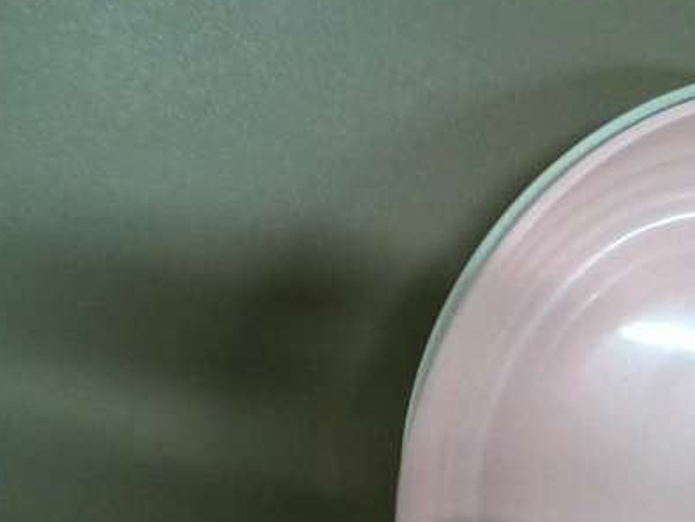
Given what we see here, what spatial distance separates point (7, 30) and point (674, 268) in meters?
0.16

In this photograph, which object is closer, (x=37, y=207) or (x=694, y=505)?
(x=37, y=207)

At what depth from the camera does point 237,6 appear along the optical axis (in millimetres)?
163

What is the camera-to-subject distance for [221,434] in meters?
0.17

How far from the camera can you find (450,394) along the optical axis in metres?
0.16

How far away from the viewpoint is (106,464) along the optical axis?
6.72 inches

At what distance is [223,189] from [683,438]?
13.9 centimetres

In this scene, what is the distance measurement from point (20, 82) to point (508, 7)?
11.4 centimetres

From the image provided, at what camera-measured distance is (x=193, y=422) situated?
0.567 ft

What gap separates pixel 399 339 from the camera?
179mm

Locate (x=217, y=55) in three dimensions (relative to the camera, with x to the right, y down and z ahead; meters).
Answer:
(-0.029, -0.046, 0.163)

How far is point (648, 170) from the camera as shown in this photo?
0.518 feet

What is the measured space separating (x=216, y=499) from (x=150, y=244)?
6.8 centimetres

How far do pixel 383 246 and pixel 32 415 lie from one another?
0.09 metres

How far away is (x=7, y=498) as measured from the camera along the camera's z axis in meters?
0.17

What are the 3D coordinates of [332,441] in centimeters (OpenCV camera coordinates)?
(-0.4, 4.8, 17.9)

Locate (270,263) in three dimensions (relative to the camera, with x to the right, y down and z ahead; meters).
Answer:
(-0.019, 0.001, 0.171)

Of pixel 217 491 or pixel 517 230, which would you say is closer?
pixel 517 230

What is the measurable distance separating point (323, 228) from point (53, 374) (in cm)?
7.3

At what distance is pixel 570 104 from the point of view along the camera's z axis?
0.18m

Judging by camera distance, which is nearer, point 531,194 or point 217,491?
point 531,194
